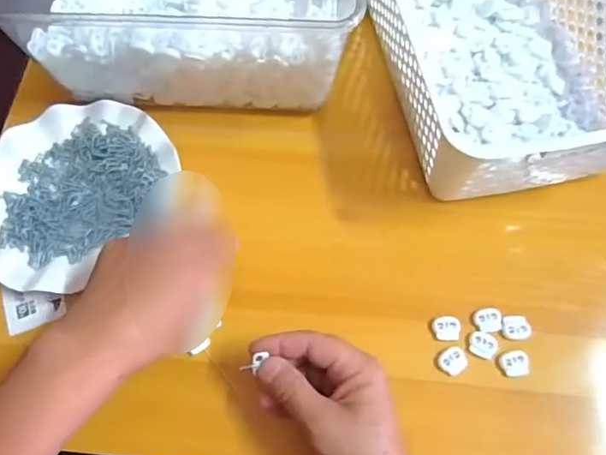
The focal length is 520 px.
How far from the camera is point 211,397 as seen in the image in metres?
0.411

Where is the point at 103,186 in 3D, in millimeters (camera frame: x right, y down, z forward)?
(-182, -38, 474)

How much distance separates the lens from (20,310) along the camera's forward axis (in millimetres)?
441

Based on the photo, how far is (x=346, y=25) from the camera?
39.3cm

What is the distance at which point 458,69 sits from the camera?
0.496 meters

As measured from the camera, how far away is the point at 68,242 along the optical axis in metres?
0.457

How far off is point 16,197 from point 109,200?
88mm

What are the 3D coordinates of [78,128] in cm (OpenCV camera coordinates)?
(-21.6, -9.5, 49.7)

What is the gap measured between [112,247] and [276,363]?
0.471ft

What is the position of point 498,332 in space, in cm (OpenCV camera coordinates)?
(15.9, 8.6, 43.2)

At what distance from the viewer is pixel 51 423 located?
0.313m

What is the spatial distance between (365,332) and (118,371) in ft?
0.730

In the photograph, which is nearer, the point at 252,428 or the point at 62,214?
the point at 252,428

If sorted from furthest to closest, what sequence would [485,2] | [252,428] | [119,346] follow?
[485,2]
[252,428]
[119,346]

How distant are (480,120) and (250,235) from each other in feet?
0.747

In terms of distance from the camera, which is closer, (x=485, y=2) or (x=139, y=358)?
(x=139, y=358)

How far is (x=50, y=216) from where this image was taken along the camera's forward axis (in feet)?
1.520

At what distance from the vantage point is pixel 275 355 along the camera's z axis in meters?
0.372

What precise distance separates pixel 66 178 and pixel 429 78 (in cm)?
35.0

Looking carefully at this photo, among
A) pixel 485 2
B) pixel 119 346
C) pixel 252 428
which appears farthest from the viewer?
pixel 485 2

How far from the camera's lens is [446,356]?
0.424 metres

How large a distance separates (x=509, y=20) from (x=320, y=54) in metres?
0.212

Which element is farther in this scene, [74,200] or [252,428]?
[74,200]
